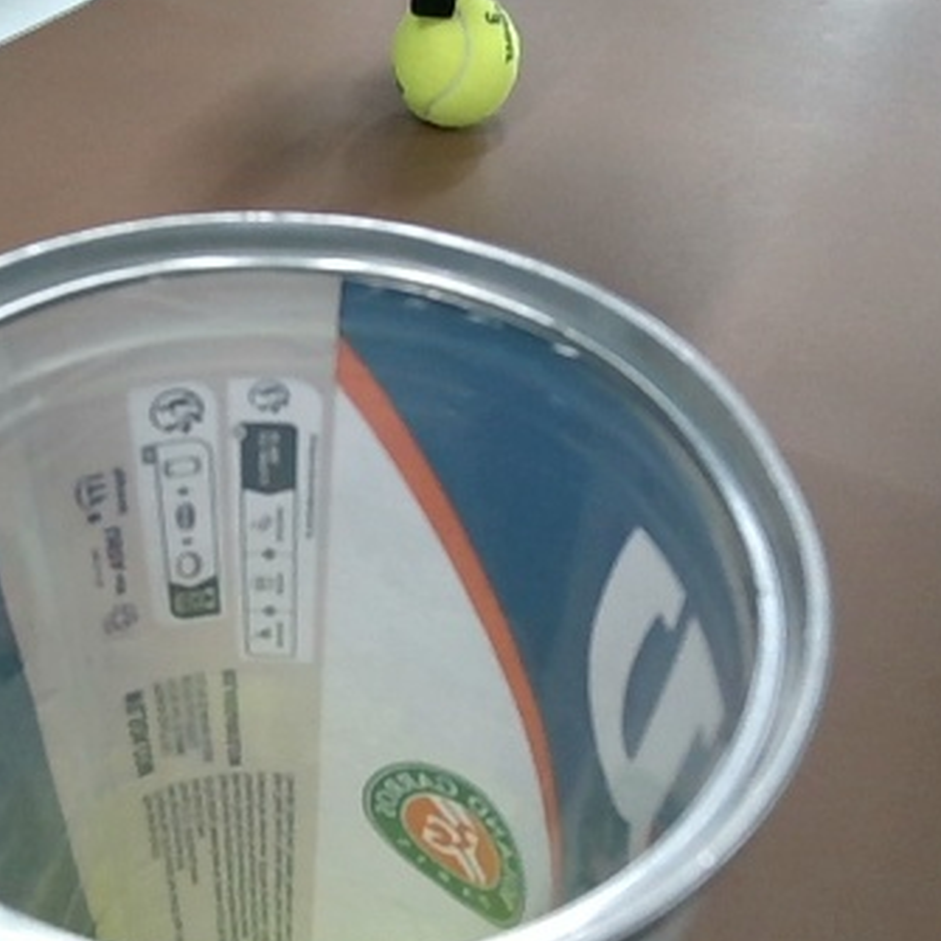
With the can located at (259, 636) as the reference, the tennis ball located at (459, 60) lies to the right in the picture.
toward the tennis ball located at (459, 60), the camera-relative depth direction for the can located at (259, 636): farther
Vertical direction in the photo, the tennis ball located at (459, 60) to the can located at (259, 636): down.
